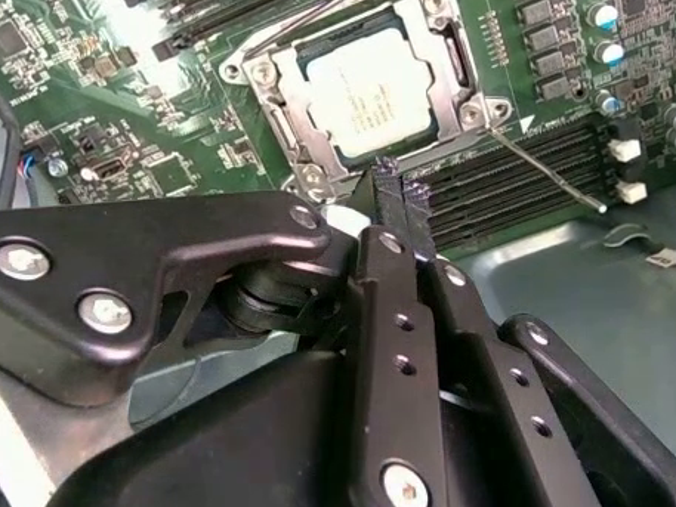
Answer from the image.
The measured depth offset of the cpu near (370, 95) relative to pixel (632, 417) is twelve centimetres.
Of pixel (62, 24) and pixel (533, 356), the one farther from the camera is pixel (62, 24).
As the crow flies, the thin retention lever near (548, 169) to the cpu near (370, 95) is eight centimetres.
